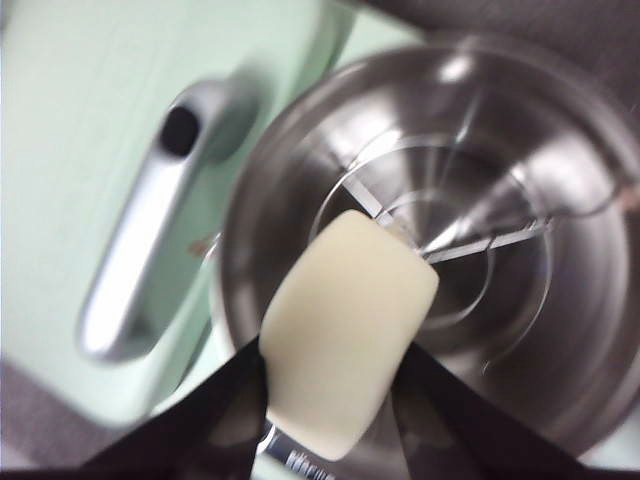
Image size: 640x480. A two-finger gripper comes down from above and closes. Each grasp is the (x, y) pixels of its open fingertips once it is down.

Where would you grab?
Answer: [[119, 184], [216, 270]]

